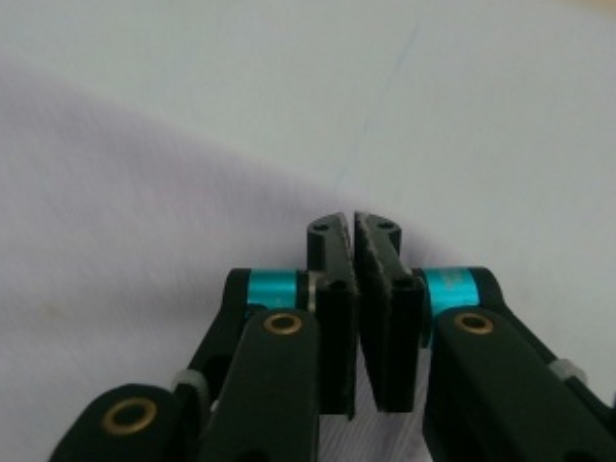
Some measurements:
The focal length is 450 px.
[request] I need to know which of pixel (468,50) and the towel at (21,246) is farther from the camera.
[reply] pixel (468,50)
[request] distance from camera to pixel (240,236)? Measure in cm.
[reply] 12.6
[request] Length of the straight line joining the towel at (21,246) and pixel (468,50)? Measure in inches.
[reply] 6.4
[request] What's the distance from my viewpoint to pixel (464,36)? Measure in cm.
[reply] 17.3
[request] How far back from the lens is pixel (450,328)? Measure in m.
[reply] 0.068
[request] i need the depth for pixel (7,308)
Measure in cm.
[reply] 11.2
